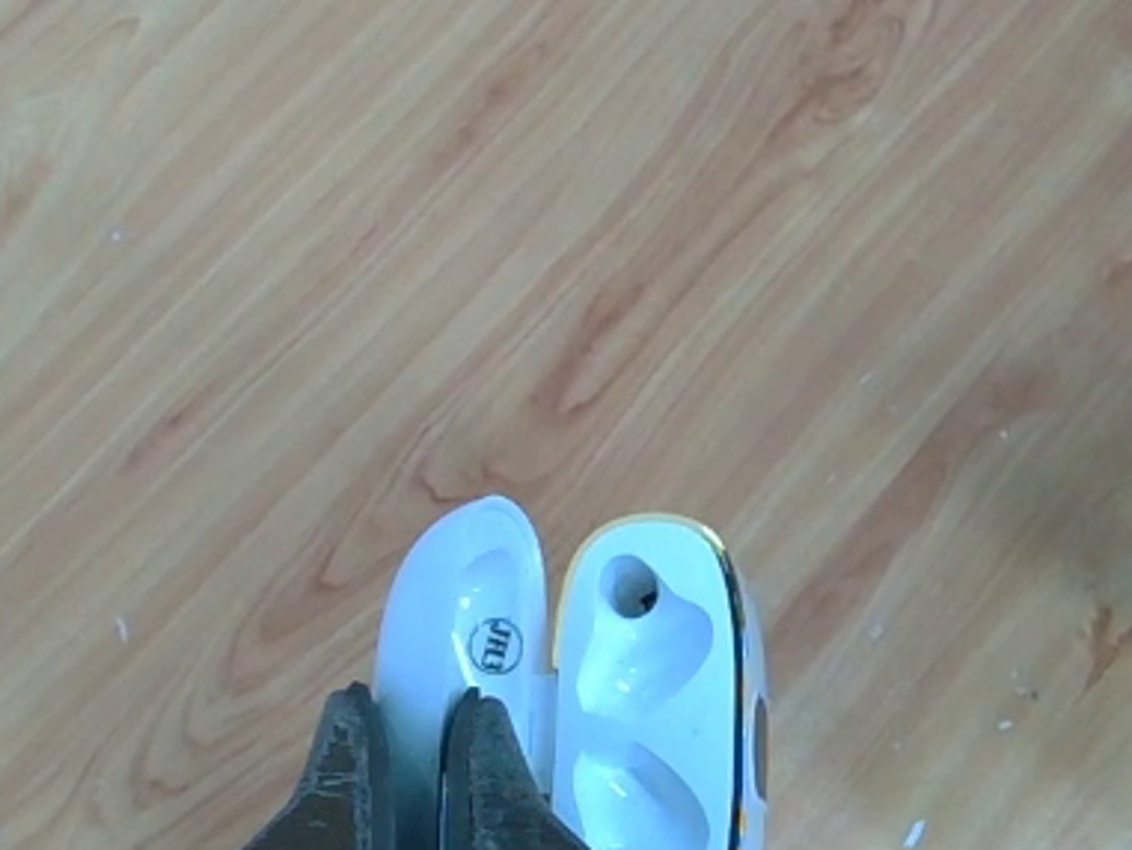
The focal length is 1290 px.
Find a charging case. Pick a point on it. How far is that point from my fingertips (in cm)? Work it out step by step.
Where the fingertips would meet: pixel (427, 725), depth ≈ 14.9 cm
Charging case: pixel (622, 673), depth ≈ 15.2 cm
Forward = object depth − fingertip depth = 15.2 − 14.9 = 0.3 cm
Right of the fingertips ≈ 2.3 cm
Down from the fingertips ≈ -0.6 cm
Straight-line distance = √(forward² + right² + down²) = √(0.3² + 2.3² + (-0.6)²) = 2.4 cm
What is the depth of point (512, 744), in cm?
12.5
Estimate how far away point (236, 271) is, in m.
0.391
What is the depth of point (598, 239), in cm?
38.6
